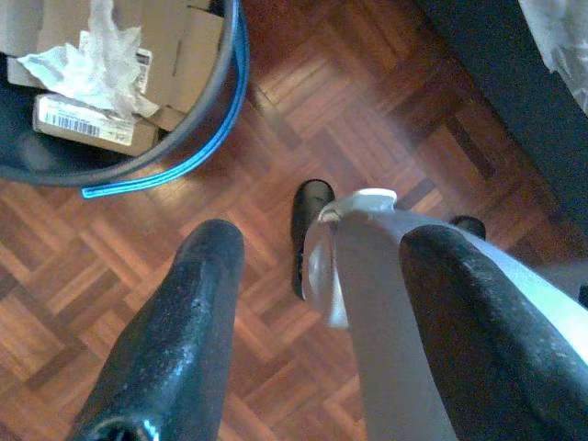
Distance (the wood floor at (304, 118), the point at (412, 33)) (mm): 217
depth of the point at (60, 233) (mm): 602
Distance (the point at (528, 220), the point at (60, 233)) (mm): 790
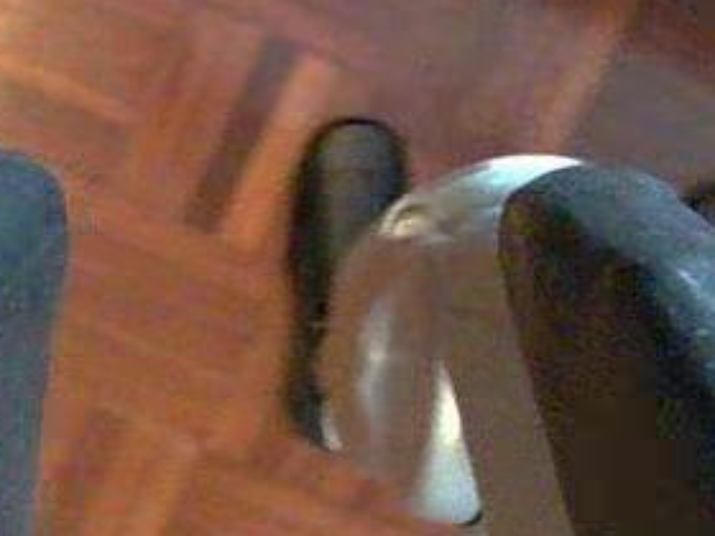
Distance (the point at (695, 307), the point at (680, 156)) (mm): 651
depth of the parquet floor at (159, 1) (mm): 600
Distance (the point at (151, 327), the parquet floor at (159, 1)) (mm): 205
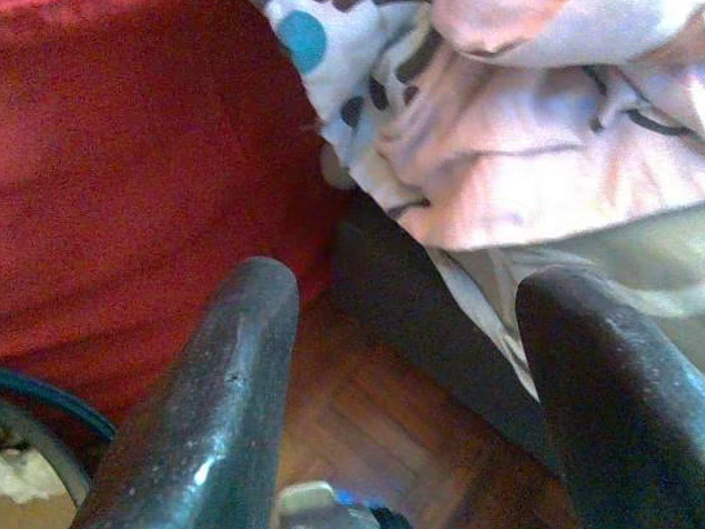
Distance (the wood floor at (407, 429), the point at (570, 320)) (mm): 524
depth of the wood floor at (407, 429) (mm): 575
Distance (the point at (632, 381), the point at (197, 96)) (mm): 294
